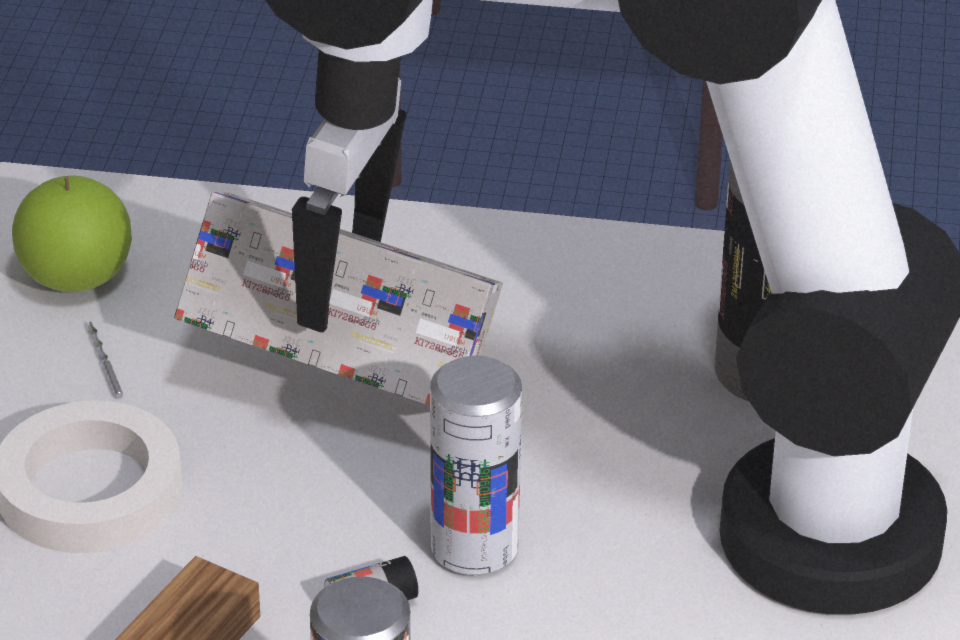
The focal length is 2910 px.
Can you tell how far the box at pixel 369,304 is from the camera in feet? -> roughly 5.9 feet
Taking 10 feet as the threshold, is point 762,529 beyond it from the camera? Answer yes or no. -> no
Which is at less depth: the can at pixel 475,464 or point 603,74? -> the can at pixel 475,464
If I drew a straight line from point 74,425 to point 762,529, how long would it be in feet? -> roughly 1.4 feet
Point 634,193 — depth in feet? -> roughly 11.4 feet
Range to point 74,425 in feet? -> roughly 6.0 feet
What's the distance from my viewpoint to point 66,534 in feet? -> roughly 5.7 feet
